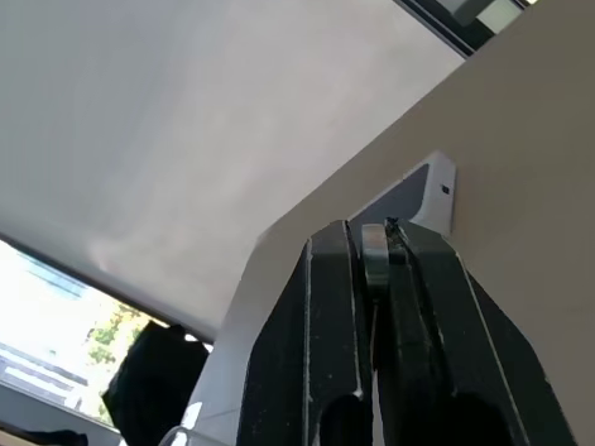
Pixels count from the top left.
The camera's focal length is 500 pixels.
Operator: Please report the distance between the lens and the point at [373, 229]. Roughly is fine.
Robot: 9 centimeters
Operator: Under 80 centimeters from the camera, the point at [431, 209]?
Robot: yes
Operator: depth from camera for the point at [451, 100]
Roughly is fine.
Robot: 58 centimeters
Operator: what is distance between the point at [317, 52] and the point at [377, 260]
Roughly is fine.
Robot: 88 centimeters
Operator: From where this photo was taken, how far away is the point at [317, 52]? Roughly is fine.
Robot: 89 centimeters
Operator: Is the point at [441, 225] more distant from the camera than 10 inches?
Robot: yes
